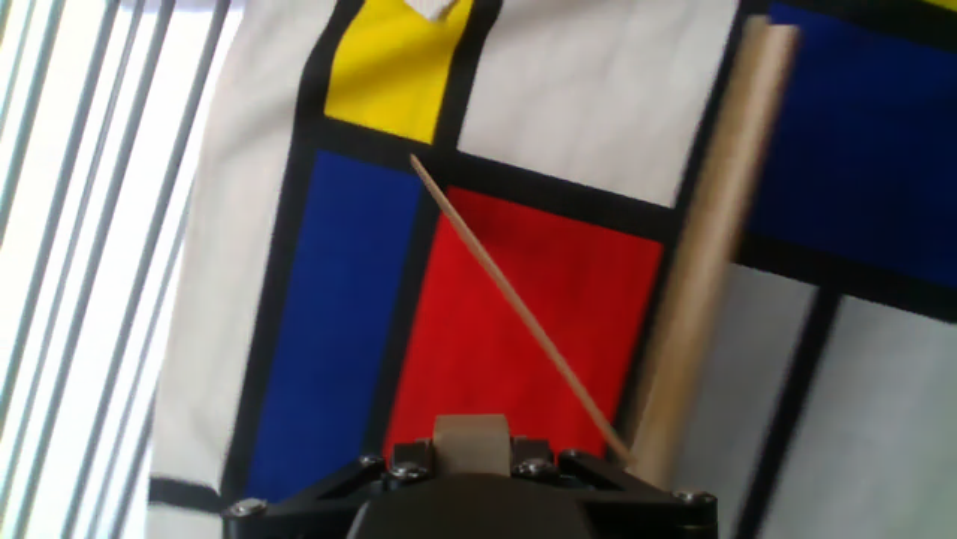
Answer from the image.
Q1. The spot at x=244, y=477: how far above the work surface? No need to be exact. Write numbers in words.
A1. zero centimetres

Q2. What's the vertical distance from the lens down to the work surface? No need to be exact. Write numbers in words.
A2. fifty-two centimetres

